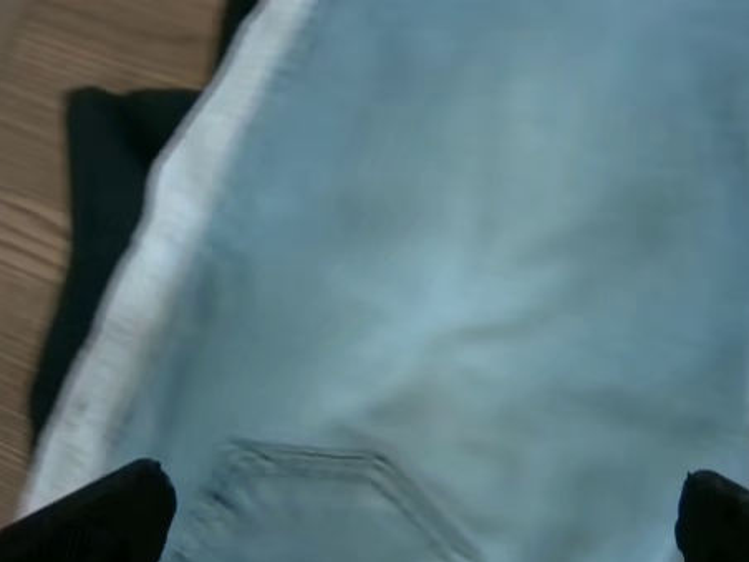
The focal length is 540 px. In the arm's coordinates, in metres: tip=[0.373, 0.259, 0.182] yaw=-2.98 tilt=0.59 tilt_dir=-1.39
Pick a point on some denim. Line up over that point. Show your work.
Denim: pixel (444, 375)
Where the gripper would land: (428, 419)
Gap right in the picture ≈ 0.007 m
Gap up in the picture ≈ 0.019 m
Picture right, in the arm's axes = (cos(yaw), sin(yaw)) = (cos(-2.98), sin(-2.98)) = (-0.987, -0.161)
Picture up, in the arm's axes = (-sin(yaw), cos(yaw)) = (0.161, -0.987)
Move = gap right × picture right + gap up × picture up = 0.007 × (-0.987, -0.161) + 0.019 × (0.161, -0.987) = (-0.004, -0.020) m
New position = tip + move = (0.373, 0.259) + (-0.004, -0.020) = (0.369, 0.239) m
Distance to move = √((-0.004)² + (-0.020)²) = 0.02040 m
Lined up before moving (within 0.02 m)? 0.02040 ≥ 0.02, so no
